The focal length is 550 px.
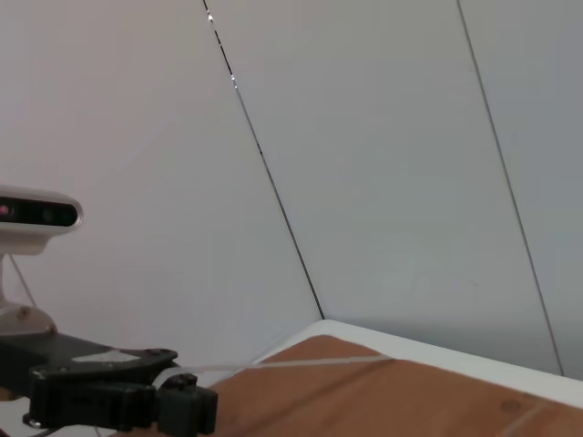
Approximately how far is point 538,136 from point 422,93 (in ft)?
0.498

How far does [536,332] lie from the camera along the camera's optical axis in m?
0.701

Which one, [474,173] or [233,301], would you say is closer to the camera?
[474,173]

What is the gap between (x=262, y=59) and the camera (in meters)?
0.876

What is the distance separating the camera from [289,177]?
3.105 feet

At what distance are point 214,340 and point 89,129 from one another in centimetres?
39.1

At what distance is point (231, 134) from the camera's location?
93.7 cm

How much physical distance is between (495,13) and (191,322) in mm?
633

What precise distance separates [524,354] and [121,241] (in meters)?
0.596

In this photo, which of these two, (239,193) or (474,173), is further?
(239,193)

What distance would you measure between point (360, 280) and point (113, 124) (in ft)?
1.510

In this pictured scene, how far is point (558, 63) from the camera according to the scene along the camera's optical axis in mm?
557

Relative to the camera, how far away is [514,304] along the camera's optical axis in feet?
2.328

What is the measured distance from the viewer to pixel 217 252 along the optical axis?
0.933 meters

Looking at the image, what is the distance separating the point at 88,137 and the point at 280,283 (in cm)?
40.5

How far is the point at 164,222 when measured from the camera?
0.883 m

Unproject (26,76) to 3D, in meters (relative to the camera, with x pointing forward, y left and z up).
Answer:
(0.769, 0.374, 0.198)

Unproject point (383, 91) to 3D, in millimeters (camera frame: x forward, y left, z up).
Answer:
(729, -112, 169)

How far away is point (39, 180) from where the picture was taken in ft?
2.568

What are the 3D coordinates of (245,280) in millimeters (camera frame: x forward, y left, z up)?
(963, 91, -107)

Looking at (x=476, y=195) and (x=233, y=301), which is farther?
(x=233, y=301)
